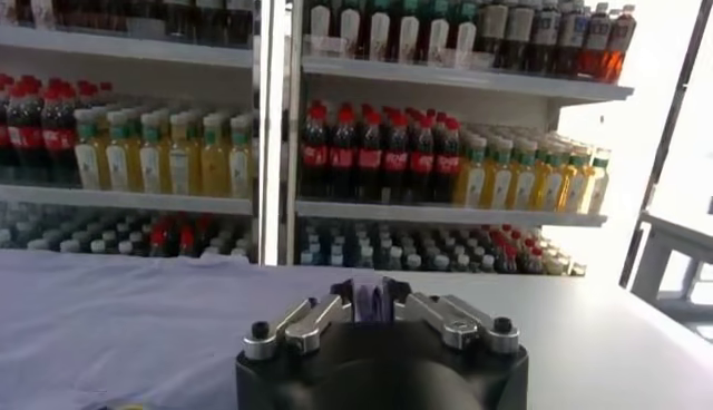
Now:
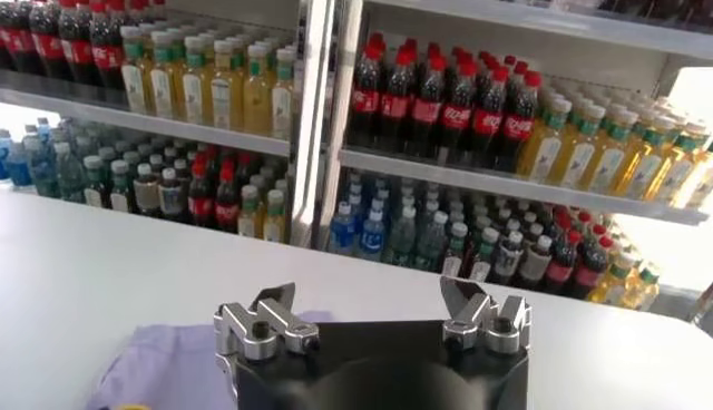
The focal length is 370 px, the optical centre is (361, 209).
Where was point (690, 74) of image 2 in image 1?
[567, 111]
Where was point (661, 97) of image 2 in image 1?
[552, 131]
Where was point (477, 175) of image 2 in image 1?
[420, 208]
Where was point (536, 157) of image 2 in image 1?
[467, 187]
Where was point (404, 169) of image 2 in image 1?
[356, 212]
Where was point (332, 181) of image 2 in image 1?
[291, 233]
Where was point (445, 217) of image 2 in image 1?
[399, 251]
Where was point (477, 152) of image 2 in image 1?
[416, 188]
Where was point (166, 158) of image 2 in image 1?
[120, 233]
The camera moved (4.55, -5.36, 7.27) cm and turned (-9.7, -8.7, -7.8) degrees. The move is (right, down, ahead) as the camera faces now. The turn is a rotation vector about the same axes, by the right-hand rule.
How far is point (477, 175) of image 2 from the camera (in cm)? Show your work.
In image 1: (420, 208)
Lens distortion: small
With the camera's turn undone = (420, 208) rotated by (9.7, 8.7, 7.8) degrees = (485, 156)
Disparity in y = 156 - 175 = -19 px
Pixels from centre = 156 - 209 = -53 px
Depth = (focal length * move down - pixels from centre * move ahead) / disparity = (370 * (-5.36) - (-53) * 7.27) / (-19) = (-1983.2 - (-385.31)) / (-19) = -1597.89 / (-19) = 84.1 cm
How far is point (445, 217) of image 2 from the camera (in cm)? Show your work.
In image 1: (399, 251)
Lens distortion: small
With the camera's turn undone = (399, 251) rotated by (9.7, 8.7, 7.8) degrees = (455, 197)
Disparity in y = 197 - 217 = -20 px
Pixels from centre = 197 - 209 = -12 px
Depth = (focal length * move down - pixels from centre * move ahead) / disparity = (370 * (-5.36) - (-12) * 7.27) / (-20) = (-1983.2 - (-87.24)) / (-20) = -1895.96 / (-20) = 94.8 cm
